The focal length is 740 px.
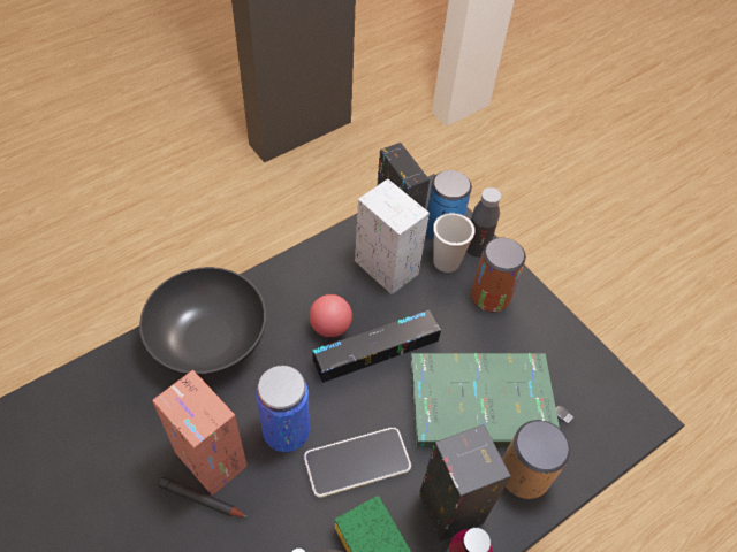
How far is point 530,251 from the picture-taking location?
2.356m

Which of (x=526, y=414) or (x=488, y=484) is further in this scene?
(x=526, y=414)

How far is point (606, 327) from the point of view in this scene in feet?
7.241

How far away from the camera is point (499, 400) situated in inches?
43.52

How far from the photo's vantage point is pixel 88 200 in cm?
239.2

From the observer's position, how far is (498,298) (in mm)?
1186

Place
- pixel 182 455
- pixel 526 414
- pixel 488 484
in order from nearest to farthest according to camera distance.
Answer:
pixel 488 484
pixel 182 455
pixel 526 414

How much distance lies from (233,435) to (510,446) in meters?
0.368

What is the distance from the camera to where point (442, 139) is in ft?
8.600

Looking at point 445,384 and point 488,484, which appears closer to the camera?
point 488,484

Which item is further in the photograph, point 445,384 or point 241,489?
point 445,384

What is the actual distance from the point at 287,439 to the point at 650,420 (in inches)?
21.43

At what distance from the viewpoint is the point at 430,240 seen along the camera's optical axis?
1.303 metres

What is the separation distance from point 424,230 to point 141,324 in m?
0.453

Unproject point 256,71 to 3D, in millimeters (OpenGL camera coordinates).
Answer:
(-332, 605, -2199)

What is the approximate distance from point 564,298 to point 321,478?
4.593 ft

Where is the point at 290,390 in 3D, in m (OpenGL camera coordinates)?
(-0.101, -0.149, -0.965)

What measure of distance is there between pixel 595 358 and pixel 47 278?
5.505 feet

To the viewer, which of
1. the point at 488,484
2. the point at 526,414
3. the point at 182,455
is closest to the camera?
the point at 488,484

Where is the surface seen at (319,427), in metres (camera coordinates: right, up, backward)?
(-0.072, -0.223, -1.095)

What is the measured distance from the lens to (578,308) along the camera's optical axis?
2.240 metres

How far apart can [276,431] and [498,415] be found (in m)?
0.325

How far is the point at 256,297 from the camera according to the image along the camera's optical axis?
45.78 inches
